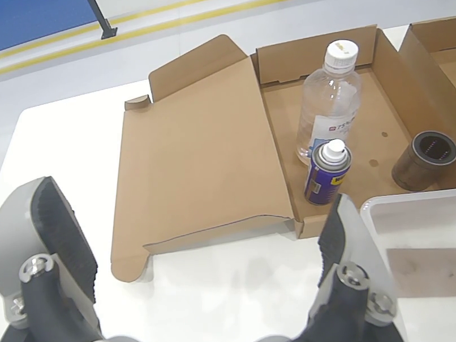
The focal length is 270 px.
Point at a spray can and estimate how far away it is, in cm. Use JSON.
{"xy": [329, 172], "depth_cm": 30.8}
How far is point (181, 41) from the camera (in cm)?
203.2
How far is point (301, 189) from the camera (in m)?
0.397
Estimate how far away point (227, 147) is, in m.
0.404
